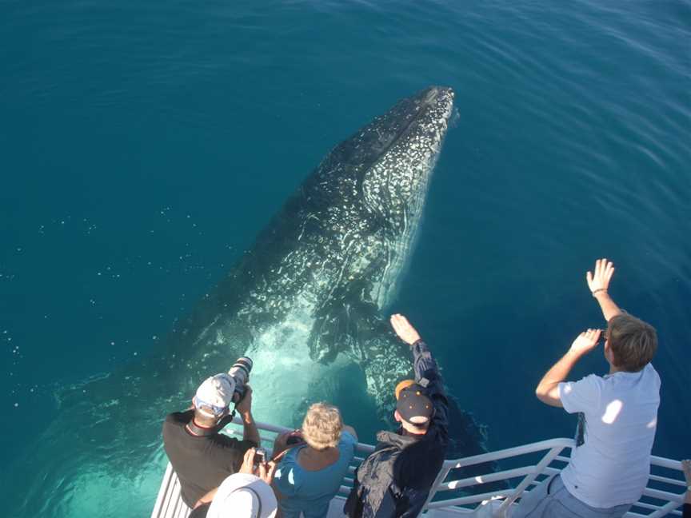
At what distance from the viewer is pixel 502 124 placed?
15.9m

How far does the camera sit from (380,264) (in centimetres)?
1112

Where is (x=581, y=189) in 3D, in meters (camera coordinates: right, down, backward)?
(6.35, -1.88, -14.23)

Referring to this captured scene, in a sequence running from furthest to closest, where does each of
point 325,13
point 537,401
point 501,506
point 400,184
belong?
point 325,13, point 400,184, point 537,401, point 501,506

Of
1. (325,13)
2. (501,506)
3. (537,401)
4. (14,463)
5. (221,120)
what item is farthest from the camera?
(325,13)

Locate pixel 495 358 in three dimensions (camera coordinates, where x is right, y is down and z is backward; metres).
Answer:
(2.99, 1.99, -10.57)

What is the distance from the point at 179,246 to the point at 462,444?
734 centimetres

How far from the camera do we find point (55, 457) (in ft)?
27.5

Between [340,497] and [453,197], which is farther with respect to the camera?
[453,197]

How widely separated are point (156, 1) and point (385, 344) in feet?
52.4

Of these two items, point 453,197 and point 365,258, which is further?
point 453,197

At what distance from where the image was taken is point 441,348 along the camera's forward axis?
1062 cm

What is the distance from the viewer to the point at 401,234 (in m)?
11.8

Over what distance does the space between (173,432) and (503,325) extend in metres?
7.77

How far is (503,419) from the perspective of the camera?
9656 mm

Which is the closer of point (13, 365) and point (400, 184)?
point (13, 365)

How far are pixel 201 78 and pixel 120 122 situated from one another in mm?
2990

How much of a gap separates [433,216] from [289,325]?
16.3ft

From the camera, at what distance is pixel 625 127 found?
52.9 feet

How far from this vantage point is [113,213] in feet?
40.9

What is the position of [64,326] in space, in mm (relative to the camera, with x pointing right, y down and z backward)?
(-5516, 1326, -10398)

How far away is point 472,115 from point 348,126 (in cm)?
383

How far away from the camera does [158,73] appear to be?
1631 centimetres
